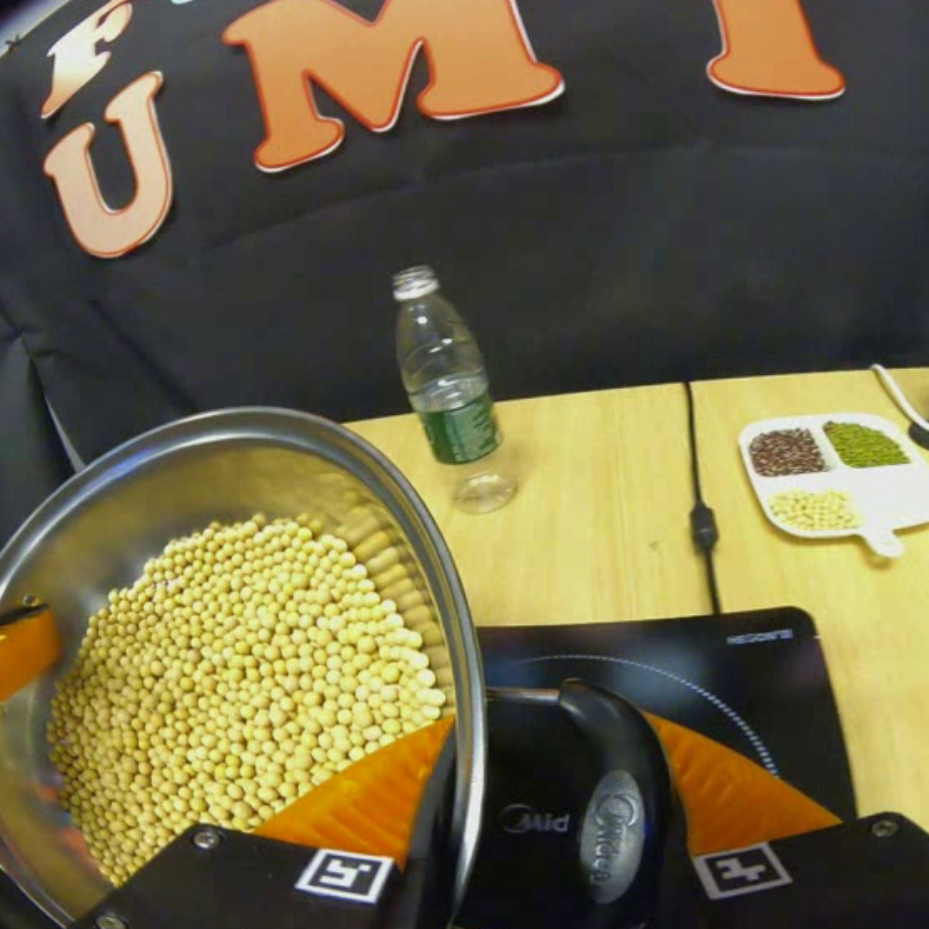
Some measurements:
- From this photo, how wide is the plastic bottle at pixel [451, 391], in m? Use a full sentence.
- The true width of the plastic bottle at pixel [451, 391] is 0.064 m.
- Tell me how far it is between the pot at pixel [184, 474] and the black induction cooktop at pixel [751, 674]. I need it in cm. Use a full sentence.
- The distance from the pot at pixel [184, 474] to the black induction cooktop at pixel [751, 674] is 29.4 cm.
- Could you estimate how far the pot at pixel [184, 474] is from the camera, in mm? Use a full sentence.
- The camera is separated from the pot at pixel [184, 474] by 207 mm.
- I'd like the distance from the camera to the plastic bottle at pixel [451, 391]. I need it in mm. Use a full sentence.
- From the lens, the plastic bottle at pixel [451, 391] is about 392 mm away.
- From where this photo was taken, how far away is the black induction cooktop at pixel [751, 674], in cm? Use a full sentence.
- The camera sees the black induction cooktop at pixel [751, 674] at a depth of 23.6 cm.
